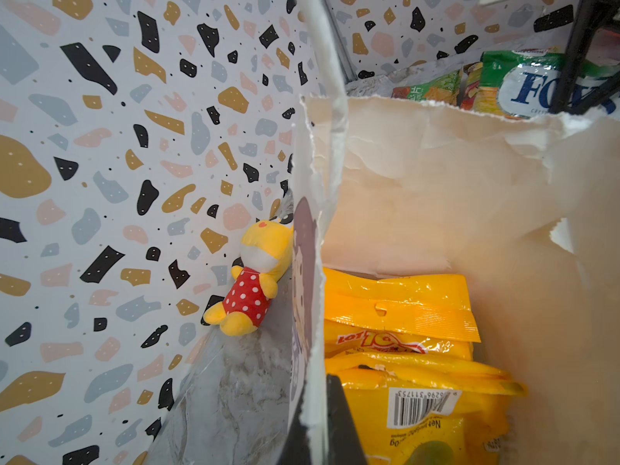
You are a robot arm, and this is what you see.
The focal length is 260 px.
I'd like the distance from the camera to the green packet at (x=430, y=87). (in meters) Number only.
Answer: 0.477
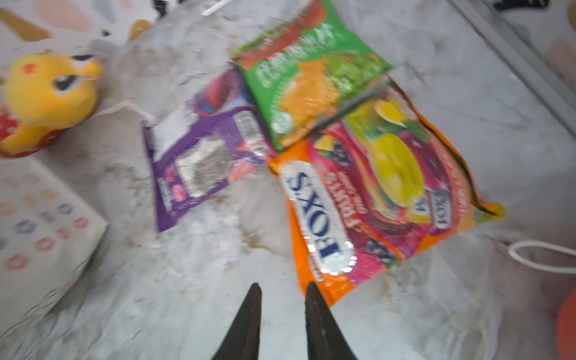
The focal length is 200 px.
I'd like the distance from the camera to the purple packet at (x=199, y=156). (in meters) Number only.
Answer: 0.217
